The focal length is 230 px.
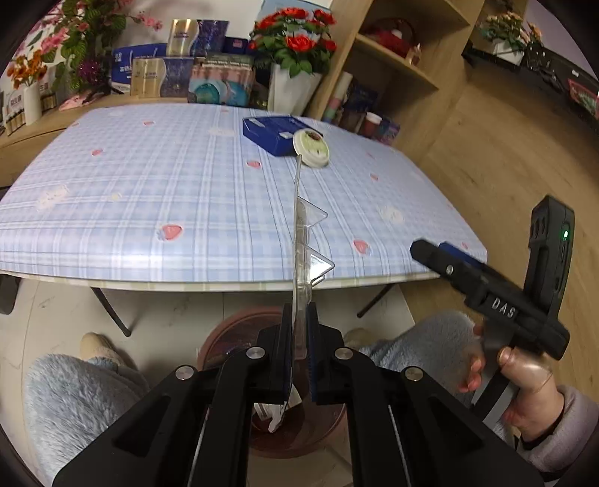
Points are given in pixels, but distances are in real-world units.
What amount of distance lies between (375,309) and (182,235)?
0.83 metres

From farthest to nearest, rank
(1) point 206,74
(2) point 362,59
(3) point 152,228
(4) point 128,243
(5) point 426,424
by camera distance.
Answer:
(2) point 362,59 → (1) point 206,74 → (3) point 152,228 → (4) point 128,243 → (5) point 426,424

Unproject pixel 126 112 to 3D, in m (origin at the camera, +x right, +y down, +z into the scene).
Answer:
(-0.472, -0.376, 0.418)

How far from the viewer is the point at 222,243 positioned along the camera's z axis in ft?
0.82

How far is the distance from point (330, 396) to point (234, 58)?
93.5 centimetres

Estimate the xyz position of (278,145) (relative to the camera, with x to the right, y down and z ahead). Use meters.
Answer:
(-0.037, -0.196, 0.408)

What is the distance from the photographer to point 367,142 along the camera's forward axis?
28.72 inches

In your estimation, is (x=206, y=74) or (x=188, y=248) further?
(x=206, y=74)

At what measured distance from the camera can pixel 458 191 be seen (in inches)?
28.45

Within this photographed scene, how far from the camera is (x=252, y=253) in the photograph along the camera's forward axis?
260 mm

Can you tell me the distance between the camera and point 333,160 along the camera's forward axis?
508 mm

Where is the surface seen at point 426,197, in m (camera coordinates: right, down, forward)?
(0.373, -0.150, 0.581)

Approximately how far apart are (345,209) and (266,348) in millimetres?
327

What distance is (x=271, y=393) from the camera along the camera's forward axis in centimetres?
6.3

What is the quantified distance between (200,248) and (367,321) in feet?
2.49

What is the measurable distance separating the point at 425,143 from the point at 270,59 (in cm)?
70.9

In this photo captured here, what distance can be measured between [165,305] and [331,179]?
615mm

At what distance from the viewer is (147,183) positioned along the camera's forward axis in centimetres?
27.4

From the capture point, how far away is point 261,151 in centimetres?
42.9

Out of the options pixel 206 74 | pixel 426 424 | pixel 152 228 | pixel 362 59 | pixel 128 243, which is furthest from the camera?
pixel 362 59

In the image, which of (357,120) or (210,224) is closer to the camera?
(210,224)

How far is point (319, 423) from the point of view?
336mm

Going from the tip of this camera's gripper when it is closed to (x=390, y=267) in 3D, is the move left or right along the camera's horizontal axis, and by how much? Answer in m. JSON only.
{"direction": "right", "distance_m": 0.142}

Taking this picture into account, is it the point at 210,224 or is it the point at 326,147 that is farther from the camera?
the point at 326,147

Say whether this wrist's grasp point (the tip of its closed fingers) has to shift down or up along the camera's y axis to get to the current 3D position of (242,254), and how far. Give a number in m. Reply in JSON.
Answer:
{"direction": "up", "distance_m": 0.029}

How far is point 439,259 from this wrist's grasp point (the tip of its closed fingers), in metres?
0.11

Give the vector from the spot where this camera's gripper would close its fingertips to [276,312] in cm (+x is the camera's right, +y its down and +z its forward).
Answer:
(-3.8, 7.7, 26.4)
